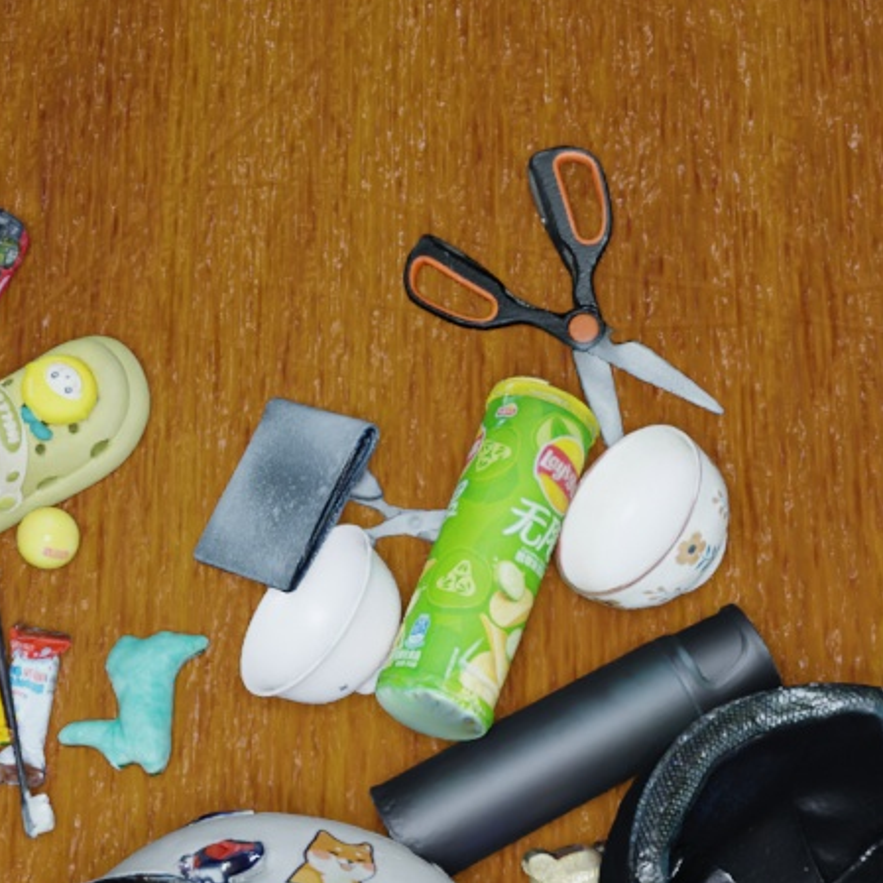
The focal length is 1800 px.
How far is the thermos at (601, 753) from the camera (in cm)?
105.6
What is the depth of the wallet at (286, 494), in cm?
113.8
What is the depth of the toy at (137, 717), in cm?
113.3
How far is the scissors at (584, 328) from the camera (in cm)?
116.3
